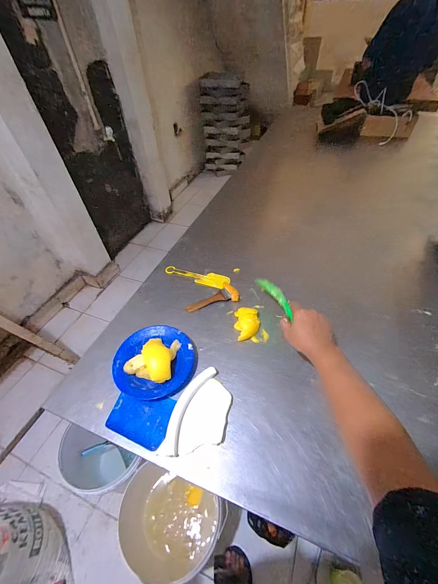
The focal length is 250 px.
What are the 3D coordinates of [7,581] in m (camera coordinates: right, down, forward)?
(-0.615, 0.843, 0.707)

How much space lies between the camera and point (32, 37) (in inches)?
50.65

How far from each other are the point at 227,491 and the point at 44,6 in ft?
7.272

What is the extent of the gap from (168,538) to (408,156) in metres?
2.230

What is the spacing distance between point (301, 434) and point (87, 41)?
2.309 metres

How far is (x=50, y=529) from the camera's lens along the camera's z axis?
2.968 ft

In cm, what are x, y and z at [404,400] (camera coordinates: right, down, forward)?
(34.6, 20.3, 45.7)

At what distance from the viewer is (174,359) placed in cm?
52.4

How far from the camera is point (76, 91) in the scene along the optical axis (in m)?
1.559

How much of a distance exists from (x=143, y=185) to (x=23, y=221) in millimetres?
1088

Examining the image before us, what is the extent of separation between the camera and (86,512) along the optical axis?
1056 mm

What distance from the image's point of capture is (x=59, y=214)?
5.222ft

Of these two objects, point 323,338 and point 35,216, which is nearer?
point 323,338

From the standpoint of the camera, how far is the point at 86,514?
3.463 ft

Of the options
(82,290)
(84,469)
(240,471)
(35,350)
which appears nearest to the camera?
(240,471)

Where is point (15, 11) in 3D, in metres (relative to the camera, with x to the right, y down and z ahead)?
(-0.965, -1.326, 1.200)

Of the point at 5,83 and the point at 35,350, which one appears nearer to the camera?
the point at 5,83

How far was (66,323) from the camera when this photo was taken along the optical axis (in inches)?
72.62

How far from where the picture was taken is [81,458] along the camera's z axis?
1036mm

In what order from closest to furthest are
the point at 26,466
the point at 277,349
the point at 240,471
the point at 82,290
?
the point at 240,471 → the point at 277,349 → the point at 26,466 → the point at 82,290

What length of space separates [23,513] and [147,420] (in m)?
0.841

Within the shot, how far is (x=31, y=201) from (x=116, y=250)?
730 millimetres

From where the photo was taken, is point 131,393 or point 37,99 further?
point 37,99
